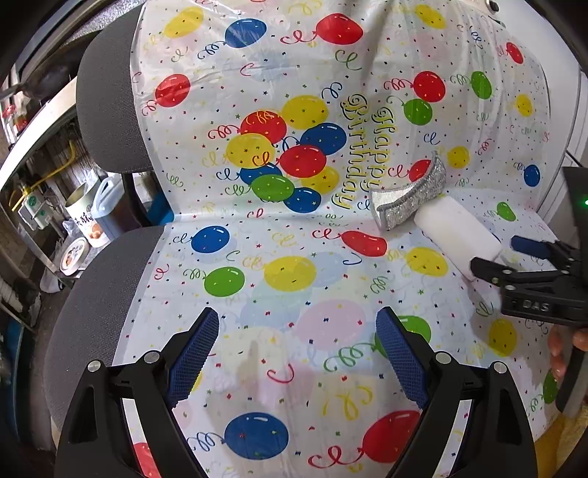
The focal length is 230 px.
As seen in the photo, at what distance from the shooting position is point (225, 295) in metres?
0.202

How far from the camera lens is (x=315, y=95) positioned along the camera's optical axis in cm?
18.7

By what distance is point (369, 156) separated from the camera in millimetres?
251

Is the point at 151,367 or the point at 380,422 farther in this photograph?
the point at 380,422

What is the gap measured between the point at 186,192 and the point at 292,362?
0.830 feet

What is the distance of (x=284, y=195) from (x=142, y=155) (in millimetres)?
203

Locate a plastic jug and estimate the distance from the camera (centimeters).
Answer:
(114,199), 57.4 centimeters

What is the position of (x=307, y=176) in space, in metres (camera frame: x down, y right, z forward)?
(-0.088, 0.014, 0.260)

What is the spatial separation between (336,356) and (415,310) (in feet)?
0.254

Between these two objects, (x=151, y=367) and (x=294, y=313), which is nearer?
(x=151, y=367)

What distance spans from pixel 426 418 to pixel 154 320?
227mm

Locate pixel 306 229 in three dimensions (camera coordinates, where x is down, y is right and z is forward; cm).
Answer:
(-2.2, 1.1, 24.8)

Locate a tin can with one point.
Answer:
(85, 221)

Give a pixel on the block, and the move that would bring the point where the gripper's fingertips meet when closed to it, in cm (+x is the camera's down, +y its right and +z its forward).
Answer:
[456,232], offset (-5.4, 16.6, 6.1)

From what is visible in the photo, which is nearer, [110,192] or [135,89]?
[135,89]

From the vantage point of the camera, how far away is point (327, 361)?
0.148m

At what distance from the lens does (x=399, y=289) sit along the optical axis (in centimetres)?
18.5

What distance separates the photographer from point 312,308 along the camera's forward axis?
18.1 centimetres

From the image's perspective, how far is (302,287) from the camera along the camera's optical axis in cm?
19.6

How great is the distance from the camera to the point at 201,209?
0.971ft
